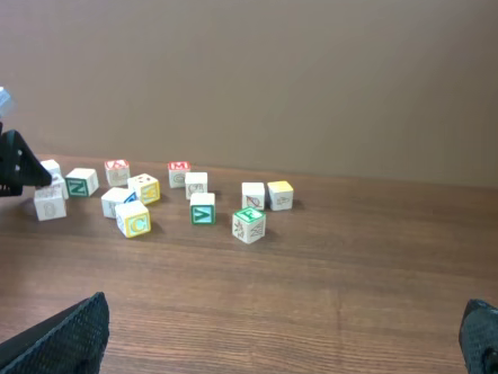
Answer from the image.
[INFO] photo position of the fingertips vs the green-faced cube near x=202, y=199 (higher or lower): lower
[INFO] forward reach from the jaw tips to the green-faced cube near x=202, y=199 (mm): 346
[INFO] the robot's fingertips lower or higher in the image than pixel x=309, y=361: higher
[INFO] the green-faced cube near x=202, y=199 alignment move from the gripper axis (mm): 108 left, 144 down
